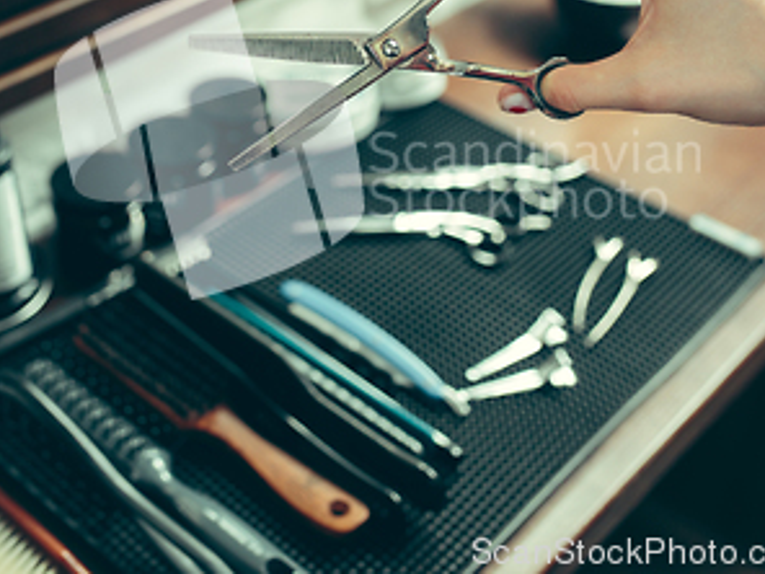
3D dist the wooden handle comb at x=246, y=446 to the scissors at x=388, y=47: 210 mm.
